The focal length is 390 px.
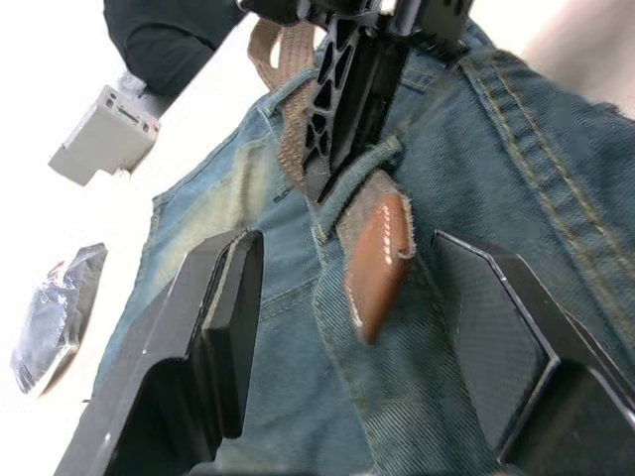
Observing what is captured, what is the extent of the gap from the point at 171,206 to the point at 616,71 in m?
0.397

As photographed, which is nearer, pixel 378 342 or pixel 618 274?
pixel 618 274

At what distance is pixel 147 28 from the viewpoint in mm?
829

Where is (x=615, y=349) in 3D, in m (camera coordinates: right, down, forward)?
(0.062, 0.023, 0.078)

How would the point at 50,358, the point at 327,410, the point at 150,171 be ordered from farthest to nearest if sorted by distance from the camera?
the point at 150,171
the point at 50,358
the point at 327,410

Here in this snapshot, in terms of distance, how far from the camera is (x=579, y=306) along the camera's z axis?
8.9cm

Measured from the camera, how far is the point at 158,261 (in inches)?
14.85

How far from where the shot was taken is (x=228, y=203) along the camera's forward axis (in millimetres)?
311

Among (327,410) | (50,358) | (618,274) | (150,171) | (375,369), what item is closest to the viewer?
(618,274)

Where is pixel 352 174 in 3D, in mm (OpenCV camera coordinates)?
(15, -24, 151)

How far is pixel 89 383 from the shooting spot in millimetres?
364

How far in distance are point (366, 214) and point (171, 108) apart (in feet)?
2.431

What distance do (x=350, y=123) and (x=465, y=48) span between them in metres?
0.054

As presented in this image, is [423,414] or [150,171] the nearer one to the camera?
[423,414]

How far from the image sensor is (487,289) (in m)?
0.083

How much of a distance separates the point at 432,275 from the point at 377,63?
81 millimetres

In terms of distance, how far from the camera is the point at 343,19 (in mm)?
146

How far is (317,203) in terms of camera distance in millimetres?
177

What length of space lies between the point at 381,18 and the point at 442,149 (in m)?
0.051

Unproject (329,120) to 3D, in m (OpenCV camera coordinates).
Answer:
(0.007, -0.045, 0.152)

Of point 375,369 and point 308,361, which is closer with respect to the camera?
point 375,369

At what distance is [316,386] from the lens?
15.9cm

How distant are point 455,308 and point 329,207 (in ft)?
0.227
